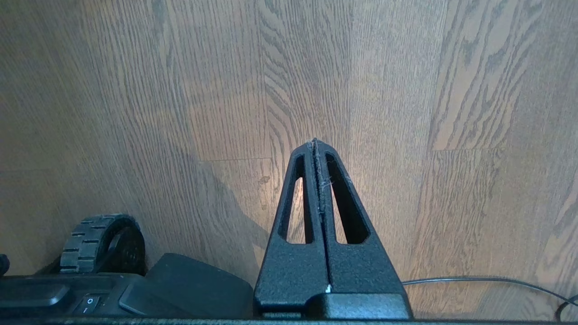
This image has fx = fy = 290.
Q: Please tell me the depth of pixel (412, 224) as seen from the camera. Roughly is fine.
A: 52 centimetres or so.
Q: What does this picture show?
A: It shows a closed black gripper above a wooden floor, with a treaded wheel at the lower left and a thin cable at the lower right.
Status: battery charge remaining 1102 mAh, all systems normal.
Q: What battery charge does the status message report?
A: 1102 mAh
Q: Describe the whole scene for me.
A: The camera looks down at a wooden floor with visible grain and plank seams. A closed black gripper with slotted, tapering fingers points into the view from the bottom edge. A black treaded wheel and dark casing are at the lower left, and a thin dark cable lies on the floor at the lower right.
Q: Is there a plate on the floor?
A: No, there is no plate in view.
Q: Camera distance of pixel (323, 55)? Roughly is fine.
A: Close to 41 centimetres.
